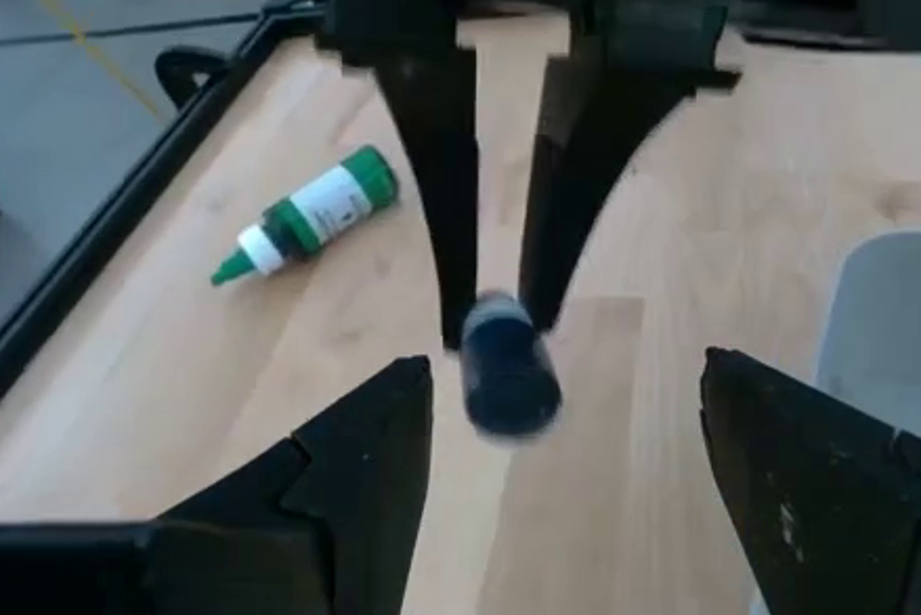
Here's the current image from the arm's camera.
| the bottle at (355, 189) lateral offset from jaws (inches; count left as positive) | 3.7 |
